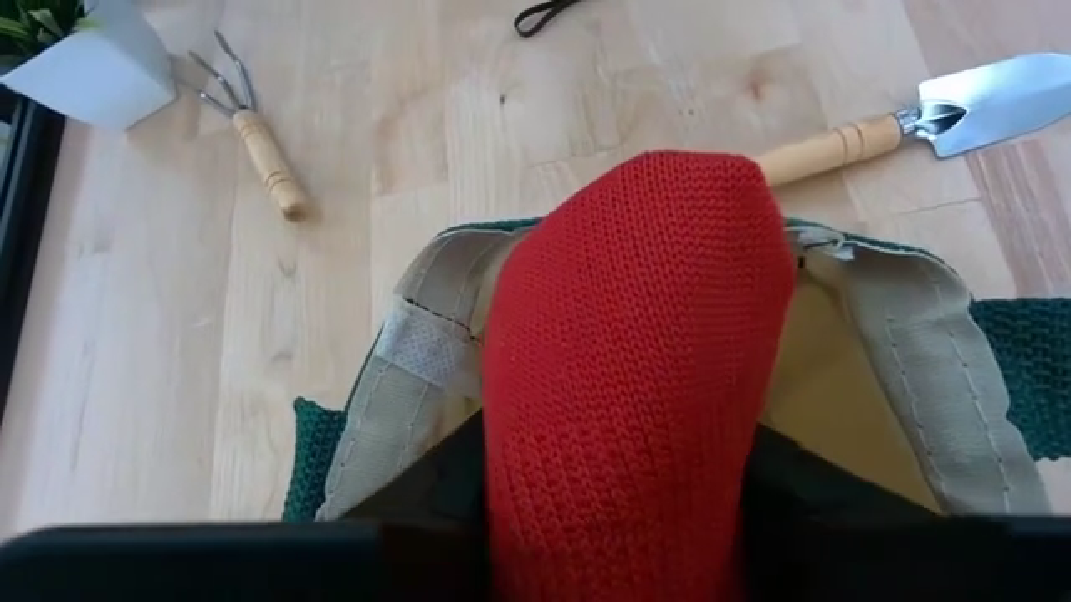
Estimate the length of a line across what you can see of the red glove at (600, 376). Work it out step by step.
Real size ≈ 3.9 cm
Edges: (485, 372), (767, 382)
Apparent size = √((767 − 485)² + (382 − 372)²) = 282 px
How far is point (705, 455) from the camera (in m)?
0.07
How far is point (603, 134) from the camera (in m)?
0.28
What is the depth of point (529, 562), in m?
0.06
